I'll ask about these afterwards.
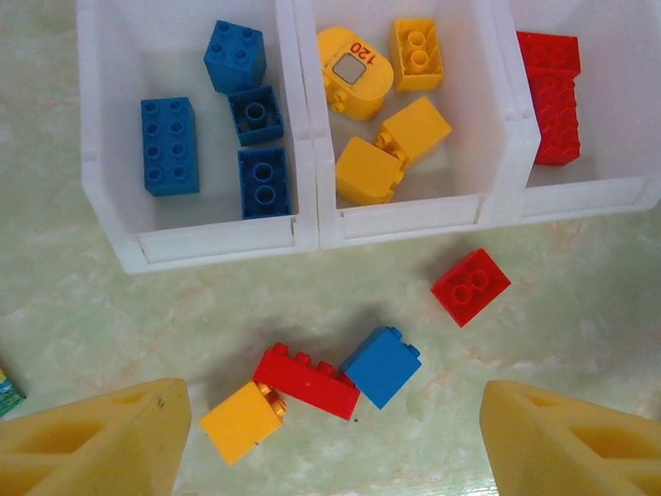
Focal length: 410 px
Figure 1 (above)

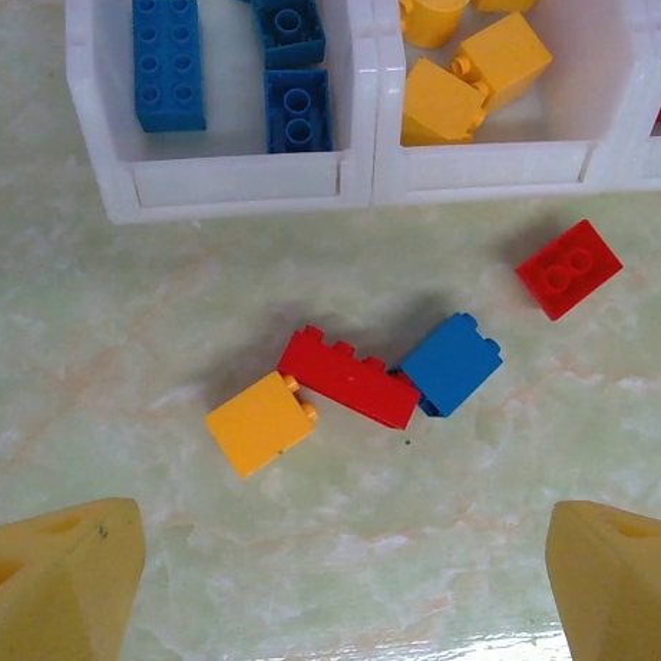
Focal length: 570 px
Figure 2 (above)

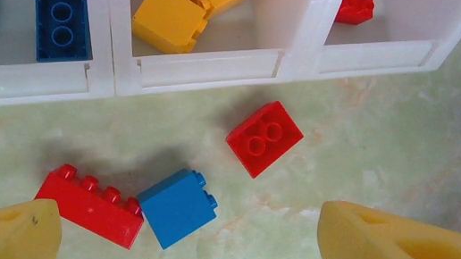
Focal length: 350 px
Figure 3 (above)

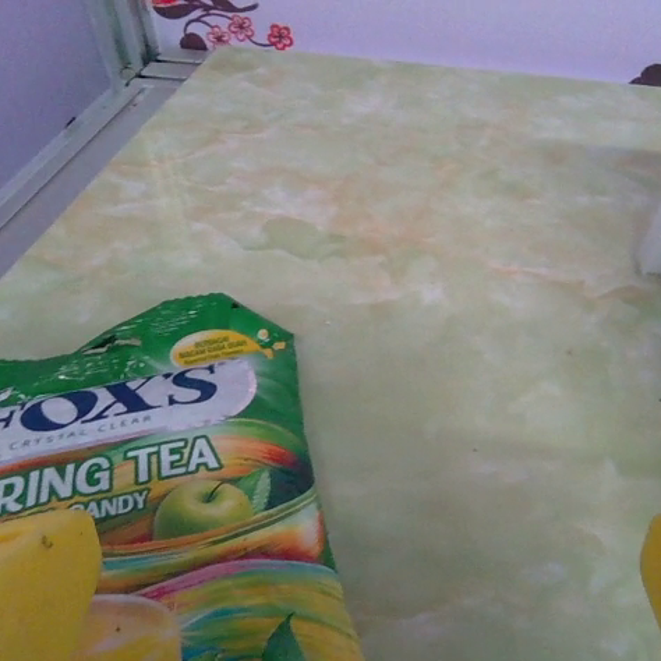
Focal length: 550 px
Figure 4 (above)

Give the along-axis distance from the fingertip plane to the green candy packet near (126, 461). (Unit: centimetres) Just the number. 4.2
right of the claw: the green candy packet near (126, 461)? No
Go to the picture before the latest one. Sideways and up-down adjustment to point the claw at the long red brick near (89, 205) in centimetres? 5.9 left, 9.1 down
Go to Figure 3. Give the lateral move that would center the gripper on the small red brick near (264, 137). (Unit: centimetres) 5.1 right
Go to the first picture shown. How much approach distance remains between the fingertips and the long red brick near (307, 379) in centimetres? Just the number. 10.6
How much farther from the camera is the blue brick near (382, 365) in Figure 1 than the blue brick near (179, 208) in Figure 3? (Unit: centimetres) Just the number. 3.4
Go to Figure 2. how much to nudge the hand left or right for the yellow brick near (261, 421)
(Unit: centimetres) 3.7 left
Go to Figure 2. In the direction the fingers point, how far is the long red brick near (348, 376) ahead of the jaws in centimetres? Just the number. 13.9
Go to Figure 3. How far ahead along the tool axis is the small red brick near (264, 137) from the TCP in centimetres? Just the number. 12.8
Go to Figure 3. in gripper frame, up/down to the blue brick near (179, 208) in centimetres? 9.9 down
